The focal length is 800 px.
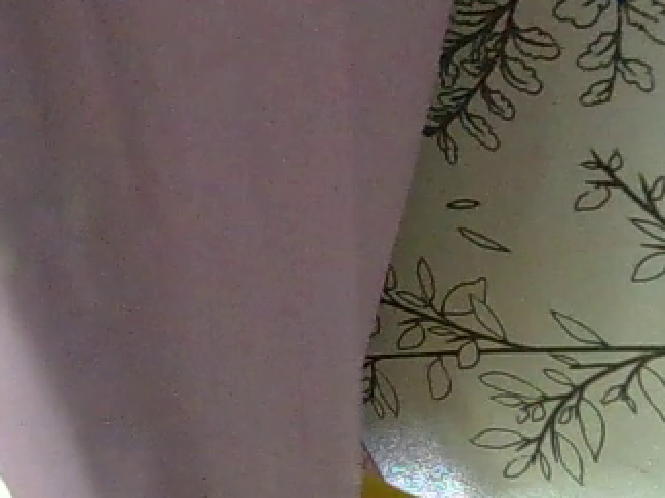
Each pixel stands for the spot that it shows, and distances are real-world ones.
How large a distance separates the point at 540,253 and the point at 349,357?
1.00 inches

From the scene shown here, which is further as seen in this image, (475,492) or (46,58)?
(475,492)

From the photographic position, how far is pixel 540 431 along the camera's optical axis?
9.8 centimetres

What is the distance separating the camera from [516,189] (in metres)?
0.081

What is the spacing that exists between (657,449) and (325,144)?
5.1cm

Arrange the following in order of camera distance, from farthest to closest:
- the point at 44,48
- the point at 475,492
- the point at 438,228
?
the point at 475,492, the point at 438,228, the point at 44,48

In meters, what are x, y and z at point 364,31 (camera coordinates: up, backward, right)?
(0.019, -0.068, 0.003)

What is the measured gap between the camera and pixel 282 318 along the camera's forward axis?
6.6 centimetres

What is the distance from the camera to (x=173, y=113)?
6.0 centimetres

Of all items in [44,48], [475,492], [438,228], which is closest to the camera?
[44,48]

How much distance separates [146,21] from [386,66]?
22 millimetres

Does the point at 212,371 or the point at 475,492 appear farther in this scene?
the point at 475,492

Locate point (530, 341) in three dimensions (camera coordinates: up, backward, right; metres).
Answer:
(-0.010, -0.091, 0.021)

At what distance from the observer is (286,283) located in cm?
6.6

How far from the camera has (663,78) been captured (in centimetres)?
6.7

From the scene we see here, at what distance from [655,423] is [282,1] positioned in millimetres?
58

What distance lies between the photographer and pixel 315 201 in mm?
67

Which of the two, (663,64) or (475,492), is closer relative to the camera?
(663,64)

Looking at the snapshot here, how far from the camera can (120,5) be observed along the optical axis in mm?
58

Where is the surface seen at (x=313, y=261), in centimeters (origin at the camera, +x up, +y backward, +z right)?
(-0.1, -6.8, -0.2)

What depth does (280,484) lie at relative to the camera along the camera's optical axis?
6.7 cm
